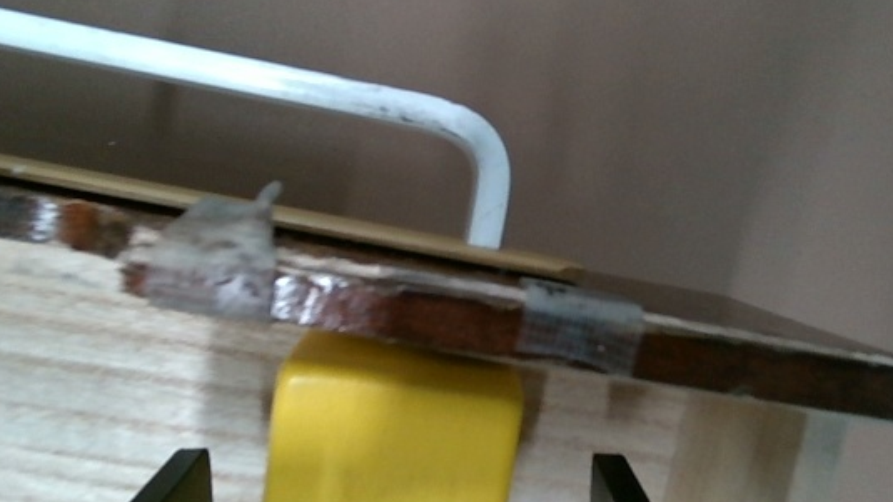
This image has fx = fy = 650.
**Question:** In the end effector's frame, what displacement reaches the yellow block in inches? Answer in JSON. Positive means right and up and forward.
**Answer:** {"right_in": 0.0, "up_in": 0.9, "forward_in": -1.2}

